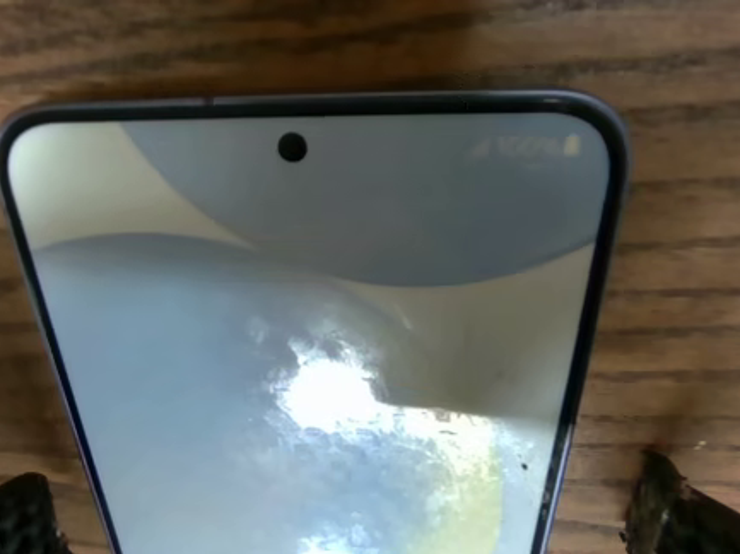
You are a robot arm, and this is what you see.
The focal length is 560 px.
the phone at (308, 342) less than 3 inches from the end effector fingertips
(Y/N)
Y
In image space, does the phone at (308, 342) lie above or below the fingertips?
above
